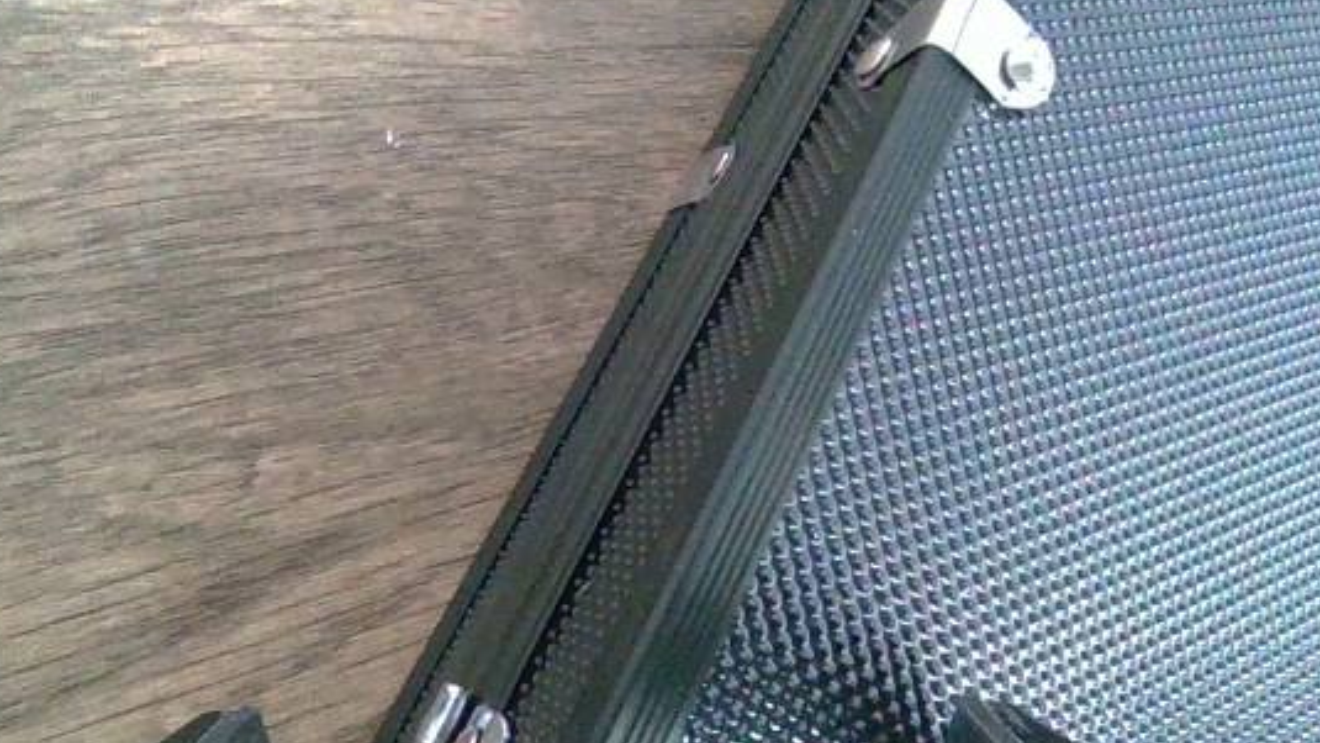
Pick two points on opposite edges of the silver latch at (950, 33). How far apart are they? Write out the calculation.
True span ~ 1.8 cm
Endpoints: (893, 25), (1049, 49)
Span in pixels = sqrt((1049 - 893)**2 + (49 - 25)**2) = 158 px
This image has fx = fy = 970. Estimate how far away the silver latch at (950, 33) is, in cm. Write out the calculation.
Distance = focal length * true span / span in pixels = 970 * 1.8 / 158 = 11.1 cm
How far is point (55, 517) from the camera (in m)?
0.121
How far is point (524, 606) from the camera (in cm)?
10.9
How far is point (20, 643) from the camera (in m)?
0.119
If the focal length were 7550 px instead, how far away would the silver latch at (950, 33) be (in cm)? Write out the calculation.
Distance = focal length * true span / span in pixels = 7550 * 1.8 / 158 = 86.0 cm
